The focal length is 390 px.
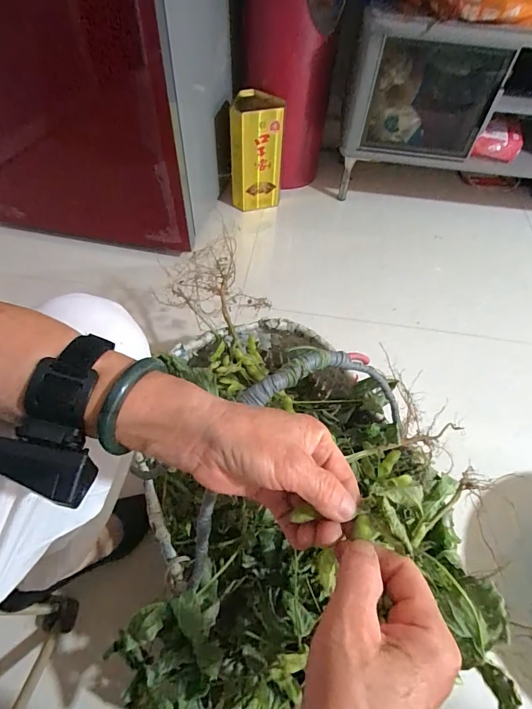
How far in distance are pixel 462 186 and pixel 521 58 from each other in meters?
0.44

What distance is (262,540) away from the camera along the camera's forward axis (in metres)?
0.49

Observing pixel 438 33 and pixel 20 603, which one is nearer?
pixel 20 603

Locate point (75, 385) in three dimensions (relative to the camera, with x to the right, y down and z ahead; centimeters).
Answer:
(-11.9, 1.9, 24.3)

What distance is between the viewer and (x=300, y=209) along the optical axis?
120.8 cm

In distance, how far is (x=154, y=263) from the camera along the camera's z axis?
1.00m

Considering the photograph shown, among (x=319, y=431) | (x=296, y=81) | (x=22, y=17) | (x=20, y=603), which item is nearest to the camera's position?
(x=319, y=431)

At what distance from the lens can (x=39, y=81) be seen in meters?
0.84

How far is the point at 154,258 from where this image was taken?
1000 mm

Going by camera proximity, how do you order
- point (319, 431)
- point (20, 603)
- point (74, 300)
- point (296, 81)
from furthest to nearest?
point (296, 81) > point (20, 603) > point (74, 300) > point (319, 431)

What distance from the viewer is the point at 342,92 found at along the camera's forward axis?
1.13m

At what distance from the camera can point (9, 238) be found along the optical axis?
41.29 inches

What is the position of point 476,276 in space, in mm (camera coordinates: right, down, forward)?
(601, -225, 1112)

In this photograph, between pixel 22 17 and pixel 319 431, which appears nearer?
pixel 319 431

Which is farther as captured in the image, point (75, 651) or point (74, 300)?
point (75, 651)

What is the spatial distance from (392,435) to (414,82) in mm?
959

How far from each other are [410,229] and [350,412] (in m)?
0.72

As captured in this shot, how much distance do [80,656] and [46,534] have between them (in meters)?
0.33

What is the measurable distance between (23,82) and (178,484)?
0.95 meters

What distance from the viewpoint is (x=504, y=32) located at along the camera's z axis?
0.84 m

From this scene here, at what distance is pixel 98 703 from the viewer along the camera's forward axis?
52.5 centimetres

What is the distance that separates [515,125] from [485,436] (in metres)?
0.85

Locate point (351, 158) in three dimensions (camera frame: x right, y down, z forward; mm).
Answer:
(241, -554, 1079)
